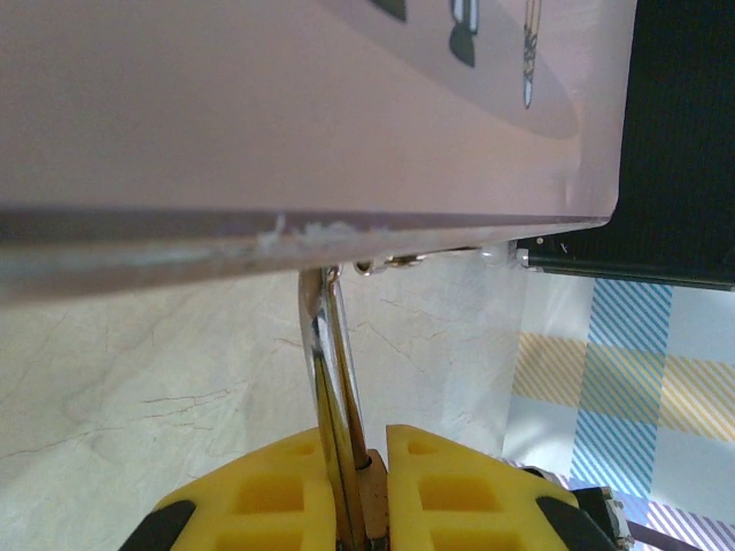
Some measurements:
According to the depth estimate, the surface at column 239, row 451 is 15.7 cm from the camera.
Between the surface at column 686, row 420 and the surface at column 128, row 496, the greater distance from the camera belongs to the surface at column 686, row 420.
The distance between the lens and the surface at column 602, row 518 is 18.2 cm.
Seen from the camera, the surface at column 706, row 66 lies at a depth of 39.4 cm.
